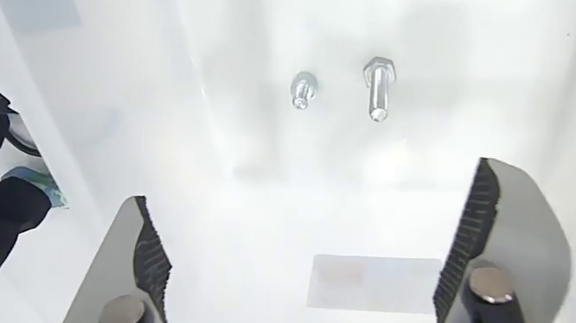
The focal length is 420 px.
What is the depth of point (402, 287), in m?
0.182
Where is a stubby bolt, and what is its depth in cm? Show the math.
Location: (377, 72)
Endpoints: (380, 58), (380, 121)
Apparent size = 121 - 58 = 63 px
Actual size ~ 2.9 cm
Depth = focal length * actual size / apparent size = 420 * 2.9 / 63 = 19.3 cm
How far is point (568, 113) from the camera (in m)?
0.196
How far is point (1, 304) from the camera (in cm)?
158.6
